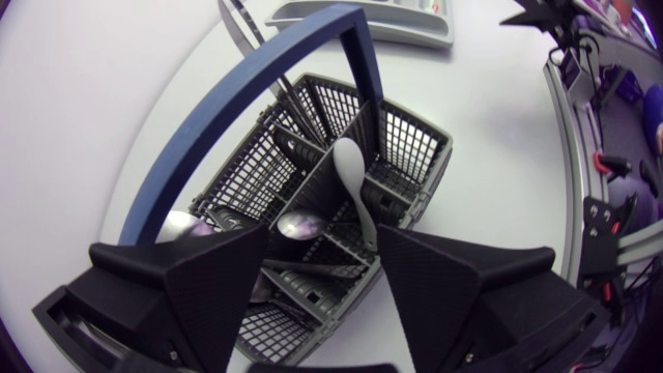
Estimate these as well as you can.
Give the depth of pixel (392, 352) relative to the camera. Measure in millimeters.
191 mm
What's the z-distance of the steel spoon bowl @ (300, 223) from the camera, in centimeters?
15.5 cm
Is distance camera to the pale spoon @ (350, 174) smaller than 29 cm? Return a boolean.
True
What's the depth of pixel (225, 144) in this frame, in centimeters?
36.3 cm
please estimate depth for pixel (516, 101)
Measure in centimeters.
26.4 cm
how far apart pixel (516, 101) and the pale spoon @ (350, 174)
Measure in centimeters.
32.2 cm
